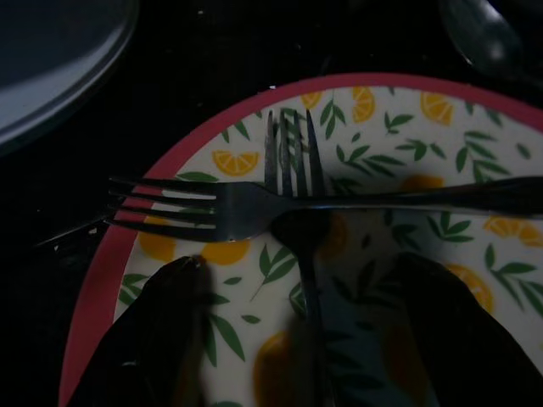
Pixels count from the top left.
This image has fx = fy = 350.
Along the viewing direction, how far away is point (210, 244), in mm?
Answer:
120 mm
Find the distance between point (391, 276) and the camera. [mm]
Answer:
111 mm
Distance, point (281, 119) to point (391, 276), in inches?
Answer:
3.0 in
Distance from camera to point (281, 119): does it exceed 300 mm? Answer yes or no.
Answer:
no
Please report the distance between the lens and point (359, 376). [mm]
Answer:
98 mm
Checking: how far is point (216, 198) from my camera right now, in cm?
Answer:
12.6 cm
